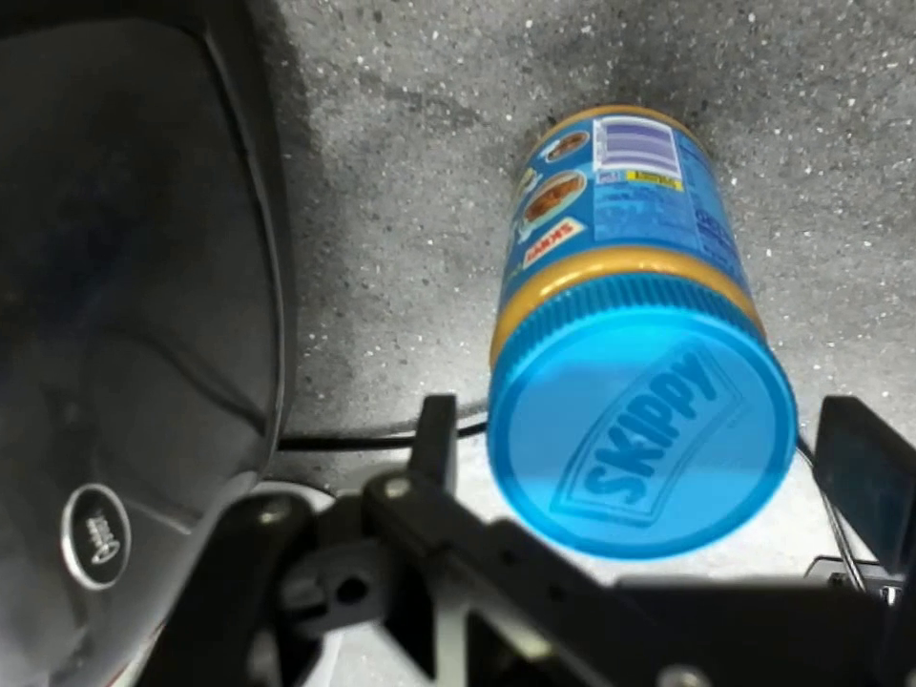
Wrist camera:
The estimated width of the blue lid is 7.0 centimetres.
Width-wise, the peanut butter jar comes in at 6.9 centimetres.
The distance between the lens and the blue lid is 16.5 centimetres.
